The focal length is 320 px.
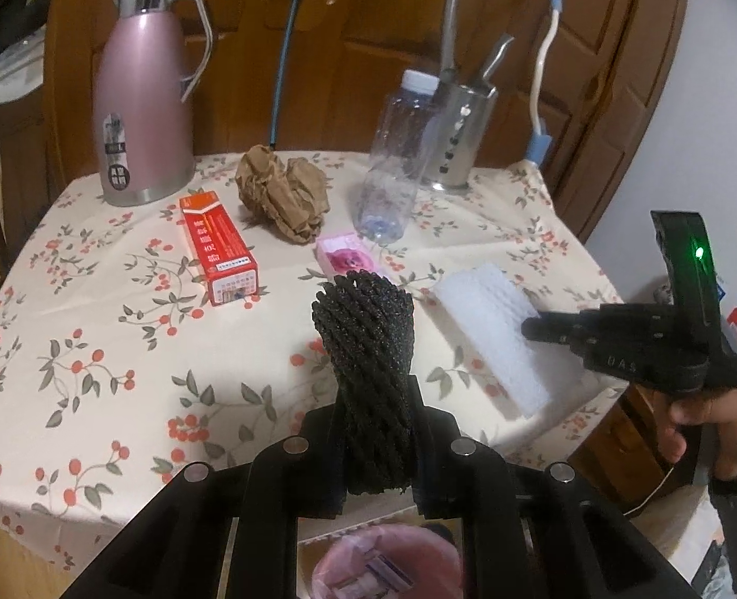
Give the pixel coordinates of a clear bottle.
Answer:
(396, 158)

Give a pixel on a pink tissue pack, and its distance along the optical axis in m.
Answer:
(344,256), 0.282 m

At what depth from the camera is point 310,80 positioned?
0.417 metres

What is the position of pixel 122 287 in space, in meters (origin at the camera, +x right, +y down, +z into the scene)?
(-0.221, -0.013, 0.229)

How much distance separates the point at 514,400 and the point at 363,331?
0.164 meters

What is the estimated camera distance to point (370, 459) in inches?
3.09

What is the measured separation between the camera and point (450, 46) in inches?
14.16

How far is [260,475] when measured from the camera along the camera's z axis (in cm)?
6.6

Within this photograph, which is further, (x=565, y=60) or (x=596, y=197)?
(x=596, y=197)

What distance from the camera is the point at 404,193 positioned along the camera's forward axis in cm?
30.9

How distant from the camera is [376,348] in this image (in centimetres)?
10.2

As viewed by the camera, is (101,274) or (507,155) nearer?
(101,274)

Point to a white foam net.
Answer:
(486, 310)

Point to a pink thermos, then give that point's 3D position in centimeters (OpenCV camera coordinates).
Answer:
(138, 121), at (-25.7, -20.0, 25.1)

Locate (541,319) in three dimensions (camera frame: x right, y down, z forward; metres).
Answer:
(0.134, 0.015, 0.224)

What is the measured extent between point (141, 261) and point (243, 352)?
0.155m

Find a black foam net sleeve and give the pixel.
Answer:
(365, 322)

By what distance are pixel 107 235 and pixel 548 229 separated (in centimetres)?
59.9

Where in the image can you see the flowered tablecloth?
[91,343]

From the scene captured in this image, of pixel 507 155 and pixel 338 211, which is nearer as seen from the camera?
pixel 338 211

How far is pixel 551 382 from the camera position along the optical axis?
211 mm

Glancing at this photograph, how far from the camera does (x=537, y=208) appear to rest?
46.4 cm

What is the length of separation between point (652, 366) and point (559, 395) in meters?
0.089
